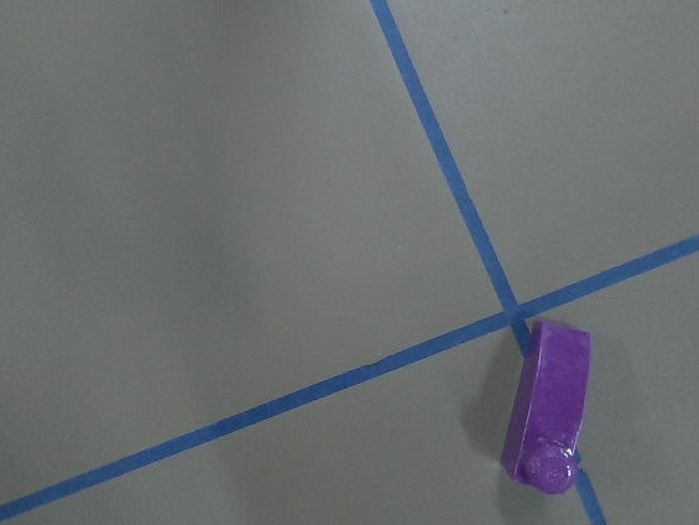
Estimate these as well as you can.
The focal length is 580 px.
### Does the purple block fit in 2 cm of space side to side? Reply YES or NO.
NO

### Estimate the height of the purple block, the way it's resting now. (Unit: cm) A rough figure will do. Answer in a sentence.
Its top is 5 cm up.

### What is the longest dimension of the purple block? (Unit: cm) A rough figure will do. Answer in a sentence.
I make the purple block about 9 cm.

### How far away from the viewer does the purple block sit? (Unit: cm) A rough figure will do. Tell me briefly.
Maybe 33 cm.

